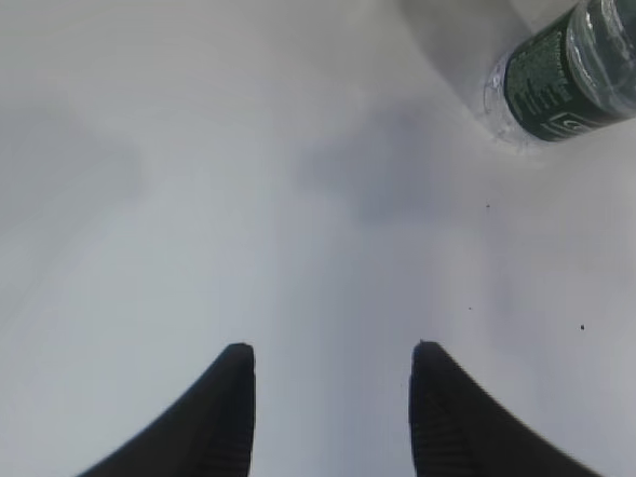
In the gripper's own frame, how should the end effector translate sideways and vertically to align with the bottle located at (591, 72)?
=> Right: 11.1 centimetres / up: 5.8 centimetres.
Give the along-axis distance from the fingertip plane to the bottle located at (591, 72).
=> About 13.9 centimetres.
